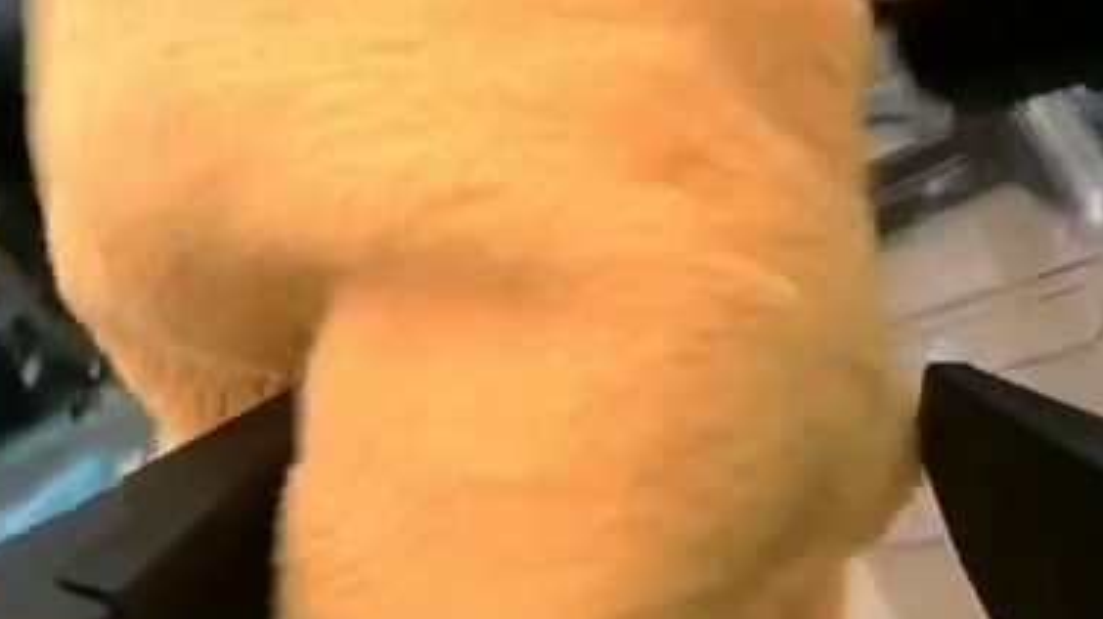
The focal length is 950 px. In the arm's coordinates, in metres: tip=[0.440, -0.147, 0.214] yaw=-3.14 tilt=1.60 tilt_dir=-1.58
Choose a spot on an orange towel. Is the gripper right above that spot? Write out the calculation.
Orange towel: pixel (482, 242)
Where the gripper would land: below the image
Offset right in the image ≈ -0.004 m
Offset up in the image ≈ -0.025 m, ignoring height (the point only appears above the landing spot because of the viewpoint)
Image right, in the arm's axes = (cos(yaw), sin(yaw)) = (cos(-3.14), sin(-3.14)) = (-1.000, -0.002)
Image up, in the arm's axes = (-sin(yaw), cos(yaw)) = (0.002, -1.000)
Move = offset right × image right + offset up × image up = -0.004 × (-1.000, -0.002) + (-0.025) × (0.002, -1.000) = (0.004, 0.025) m
Target = tip + move = (0.440, -0.147) + (0.004, 0.025) = (0.444, -0.122) m
Distance to move = √(0.004² + 0.025²) = 0.025 m
Lined up (within 0.02 m)? 0.025 ≥ 0.02, so no
